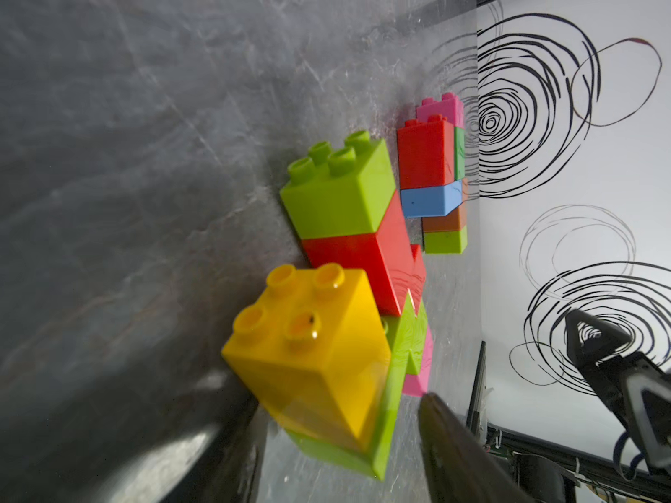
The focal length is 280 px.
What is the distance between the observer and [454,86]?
354mm

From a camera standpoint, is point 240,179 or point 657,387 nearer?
point 240,179

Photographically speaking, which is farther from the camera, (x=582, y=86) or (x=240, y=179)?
(x=582, y=86)

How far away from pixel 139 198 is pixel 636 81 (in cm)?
73.9

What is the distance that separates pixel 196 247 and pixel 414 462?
274 mm

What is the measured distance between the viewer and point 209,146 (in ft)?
0.264

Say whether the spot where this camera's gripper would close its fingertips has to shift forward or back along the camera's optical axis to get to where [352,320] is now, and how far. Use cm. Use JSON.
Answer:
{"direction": "back", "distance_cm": 2.0}

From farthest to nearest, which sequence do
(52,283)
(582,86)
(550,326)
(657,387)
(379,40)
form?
(550,326) → (582,86) → (657,387) → (379,40) → (52,283)

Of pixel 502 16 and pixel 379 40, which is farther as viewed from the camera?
pixel 502 16

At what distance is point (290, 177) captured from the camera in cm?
10.0

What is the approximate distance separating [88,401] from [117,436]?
1.1cm

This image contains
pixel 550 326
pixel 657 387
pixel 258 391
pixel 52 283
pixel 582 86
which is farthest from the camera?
pixel 550 326

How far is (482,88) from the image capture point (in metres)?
0.583

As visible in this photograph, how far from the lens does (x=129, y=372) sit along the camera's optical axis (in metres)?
0.065

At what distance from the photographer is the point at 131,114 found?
6.4cm

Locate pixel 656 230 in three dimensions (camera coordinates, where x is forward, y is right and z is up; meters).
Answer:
(0.513, 0.604, 0.037)

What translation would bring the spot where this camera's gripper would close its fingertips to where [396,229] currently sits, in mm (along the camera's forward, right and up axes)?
(16, 22, 59)

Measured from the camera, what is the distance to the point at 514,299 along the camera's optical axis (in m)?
0.681

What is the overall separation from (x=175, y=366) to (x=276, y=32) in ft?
0.348

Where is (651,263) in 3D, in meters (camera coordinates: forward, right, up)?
(0.532, 0.616, -0.022)

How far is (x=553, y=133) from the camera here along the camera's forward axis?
0.546m

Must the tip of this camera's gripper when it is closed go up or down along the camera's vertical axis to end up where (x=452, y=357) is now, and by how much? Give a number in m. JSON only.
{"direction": "down", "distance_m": 0.088}

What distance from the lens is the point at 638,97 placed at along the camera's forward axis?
47.5cm

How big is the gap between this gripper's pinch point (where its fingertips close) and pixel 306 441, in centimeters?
1.6

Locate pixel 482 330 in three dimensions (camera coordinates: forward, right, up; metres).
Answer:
(0.747, 0.397, -0.201)

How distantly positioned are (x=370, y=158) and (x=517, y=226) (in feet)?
2.195

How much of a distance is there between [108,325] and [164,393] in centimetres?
2.2
